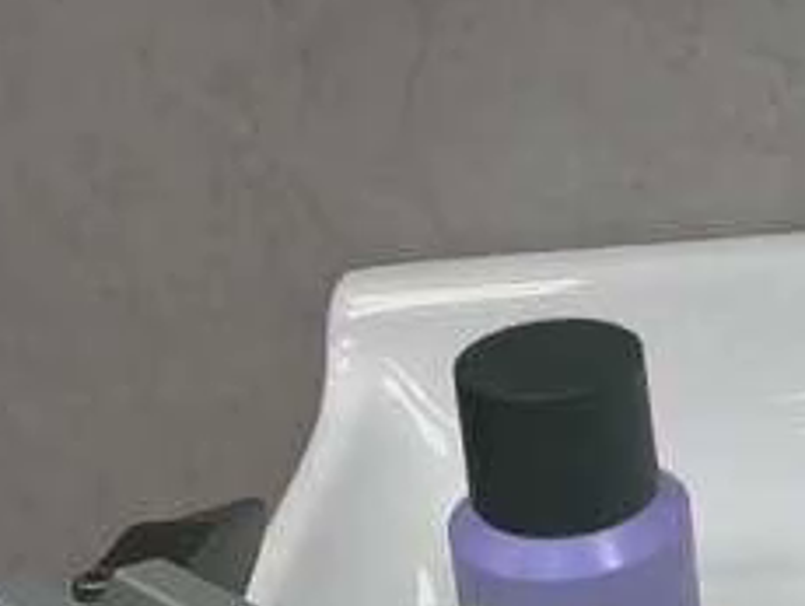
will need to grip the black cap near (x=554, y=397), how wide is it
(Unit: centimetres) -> 3.2 centimeters
